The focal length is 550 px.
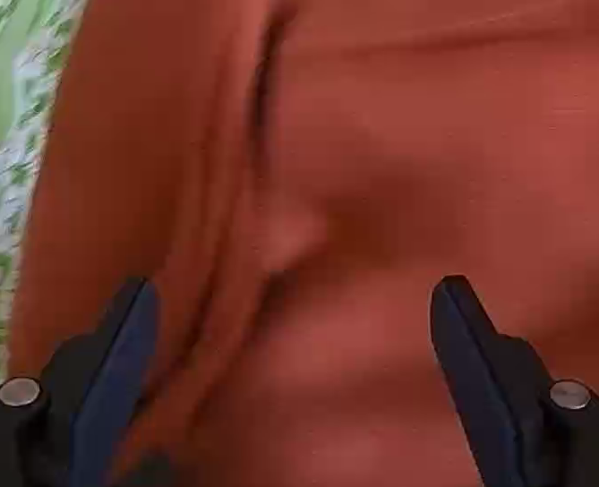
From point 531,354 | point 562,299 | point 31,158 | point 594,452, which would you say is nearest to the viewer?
point 594,452

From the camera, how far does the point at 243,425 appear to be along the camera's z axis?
0.18 metres

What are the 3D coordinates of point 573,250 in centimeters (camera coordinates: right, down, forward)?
(7.0, 0.4, 12.9)

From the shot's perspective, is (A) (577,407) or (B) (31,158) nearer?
(A) (577,407)

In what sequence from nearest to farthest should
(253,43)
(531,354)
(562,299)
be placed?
(531,354), (562,299), (253,43)

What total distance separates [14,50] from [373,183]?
496 millimetres

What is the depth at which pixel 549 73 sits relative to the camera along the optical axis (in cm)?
13.9

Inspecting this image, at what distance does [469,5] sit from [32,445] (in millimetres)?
165

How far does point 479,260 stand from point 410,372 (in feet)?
0.12

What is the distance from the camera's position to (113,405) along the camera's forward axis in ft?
0.30

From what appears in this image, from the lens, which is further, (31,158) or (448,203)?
(31,158)

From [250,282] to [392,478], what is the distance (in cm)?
8.1

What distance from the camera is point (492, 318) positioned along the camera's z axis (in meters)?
0.14

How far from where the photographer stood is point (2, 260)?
36.3cm

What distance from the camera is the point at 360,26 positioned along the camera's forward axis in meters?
0.18

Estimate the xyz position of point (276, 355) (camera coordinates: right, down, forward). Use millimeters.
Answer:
(-7, 36, 175)

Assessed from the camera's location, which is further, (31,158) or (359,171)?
(31,158)

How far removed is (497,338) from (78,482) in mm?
73

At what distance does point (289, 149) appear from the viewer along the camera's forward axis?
191 mm

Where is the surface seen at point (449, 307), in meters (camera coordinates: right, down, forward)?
(0.028, 0.013, 0.103)

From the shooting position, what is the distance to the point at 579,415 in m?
0.07

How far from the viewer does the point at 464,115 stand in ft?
0.51

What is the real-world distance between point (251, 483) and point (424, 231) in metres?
0.10
